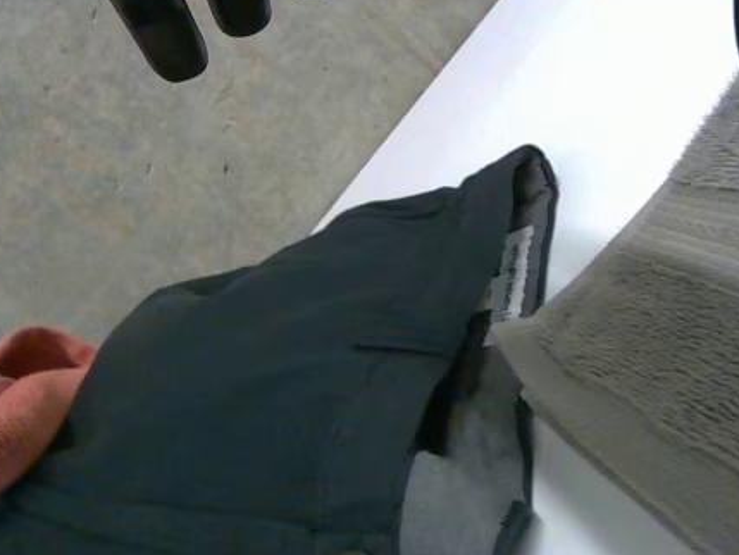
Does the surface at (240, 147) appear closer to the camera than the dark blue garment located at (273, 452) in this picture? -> no
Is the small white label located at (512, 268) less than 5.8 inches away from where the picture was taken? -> no
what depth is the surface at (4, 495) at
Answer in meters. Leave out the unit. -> 0.302
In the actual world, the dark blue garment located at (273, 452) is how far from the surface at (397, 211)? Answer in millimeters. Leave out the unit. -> 164
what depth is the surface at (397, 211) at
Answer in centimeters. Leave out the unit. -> 38.7
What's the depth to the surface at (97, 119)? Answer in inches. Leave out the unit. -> 23.4
